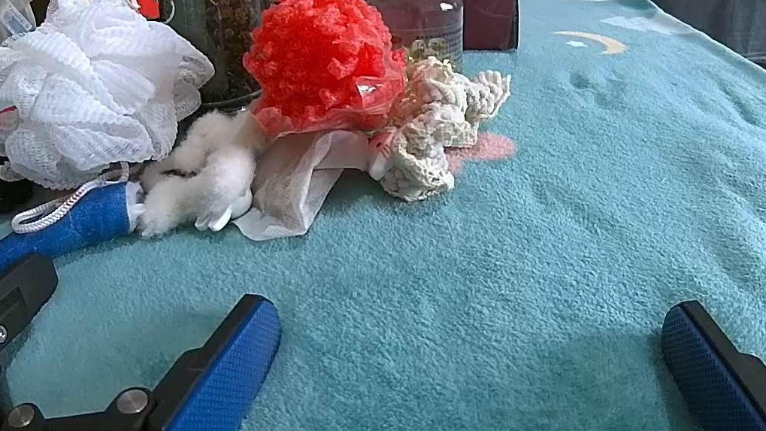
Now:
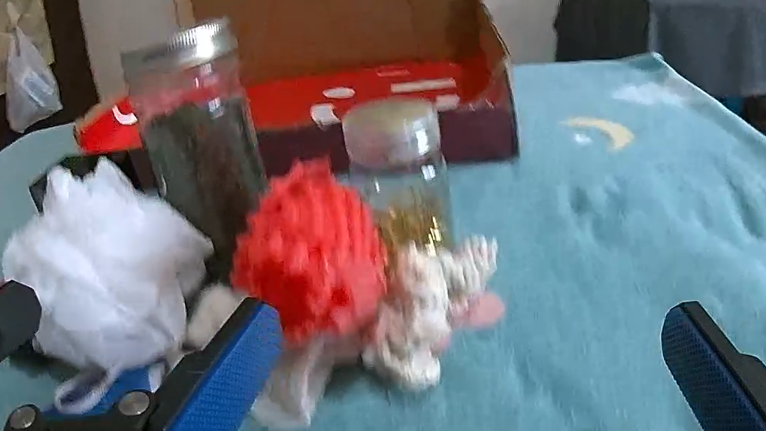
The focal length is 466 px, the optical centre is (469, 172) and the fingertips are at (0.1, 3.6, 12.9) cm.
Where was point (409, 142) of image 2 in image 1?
out of view
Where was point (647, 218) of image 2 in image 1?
[647, 98]
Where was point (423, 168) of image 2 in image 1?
out of view
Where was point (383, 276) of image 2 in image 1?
[399, 77]
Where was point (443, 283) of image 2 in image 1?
[462, 89]
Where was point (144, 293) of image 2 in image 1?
[137, 90]
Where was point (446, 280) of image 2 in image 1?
[464, 91]
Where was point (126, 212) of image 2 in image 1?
[131, 18]
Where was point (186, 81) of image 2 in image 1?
out of view
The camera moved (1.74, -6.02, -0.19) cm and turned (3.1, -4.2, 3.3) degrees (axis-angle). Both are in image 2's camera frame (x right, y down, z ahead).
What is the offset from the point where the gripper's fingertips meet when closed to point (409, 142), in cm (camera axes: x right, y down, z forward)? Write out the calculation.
In image 1: out of view, so can't triangulate
Estimated depth ≈ 18.1 cm
Right of the camera = (x - centre x) × depth / focal length = (409 - 469) × 18.1 / 466 = -2.3 cm
Down from the camera = (y - centre y) × depth / focal length = (142 - 172) × 18.1 / 466 = -1.2 cm
Offset = (right, down, depth) - fingertips = (-2.3, -1.2, 18.1) - (0.1, 3.6, 12.9) = (-2.4, -4.8, 5.2) cm
Is that point where the fingertips would close? no
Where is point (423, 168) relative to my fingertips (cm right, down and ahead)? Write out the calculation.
In image 1: out of view, so can't triangulate
Estimated depth ≈ 19.0 cm
Right of the camera = (x - centre x) × depth / focal length = (423 - 469) × 19.0 / 466 = -1.9 cm
Down from the camera = (y - centre y) × depth / focal length = (168 - 172) × 19.0 / 466 = -0.2 cm
Offset = (right, down, depth) - fingertips = (-1.9, -0.2, 19.0) - (0.1, 3.6, 12.9) = (-2.0, -3.8, 6.1) cm
Is that point where the fingertips would close? no
